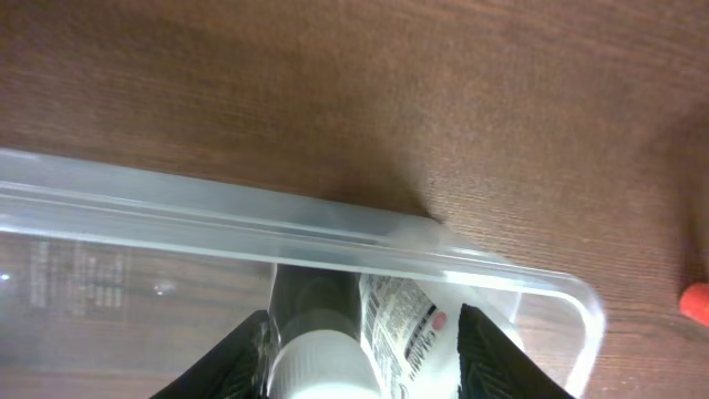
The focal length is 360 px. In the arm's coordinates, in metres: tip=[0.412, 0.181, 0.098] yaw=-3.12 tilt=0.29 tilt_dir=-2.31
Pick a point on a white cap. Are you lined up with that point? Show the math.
White cap: pixel (322, 360)
Going straight down, the gripper lands at: (347, 322)
Error right in the image ≈ -0.008 m
Error up in the image ≈ -0.005 m
Image right, in the arm's axes = (cos(yaw), sin(yaw)) = (cos(-3.12), sin(-3.12)) = (-1.000, -0.022)
Image up, in the arm's axes = (-sin(yaw), cos(yaw)) = (0.022, -1.000)
Move = error right · image right + error up · image up = -0.008 · (-1.000, -0.022) + (-0.005) · (0.022, -1.000) = (0.008, 0.005) m
New position = tip + move = (0.412, 0.181) + (0.008, 0.005) = (0.420, 0.186) m
Distance to move = √(0.008² + 0.005²) = 0.009 m
Lined up (within 0.02 m)? 0.009 < 0.02, so yes
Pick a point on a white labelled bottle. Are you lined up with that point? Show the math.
White labelled bottle: pixel (412, 326)
Going straight down, the gripper lands at: (347, 322)
Error right in the image ≈ 0.030 m
Error up in the image ≈ -0.022 m
Image right, in the arm's axes = (cos(yaw), sin(yaw)) = (cos(-3.12), sin(-3.12)) = (-1.000, -0.022)
Image up, in the arm's axes = (-sin(yaw), cos(yaw)) = (0.022, -1.000)
Move = error right · image right + error up · image up = 0.030 · (-1.000, -0.022) + (-0.022) · (0.022, -1.000) = (-0.030, 0.021) m
New position = tip + move = (0.412, 0.181) + (-0.030, 0.021) = (0.382, 0.202) m
Distance to move = √((-0.030)² + 0.021²) = 0.037 m
Lined up (within 0.02 m)? 0.037 ≥ 0.02, so no
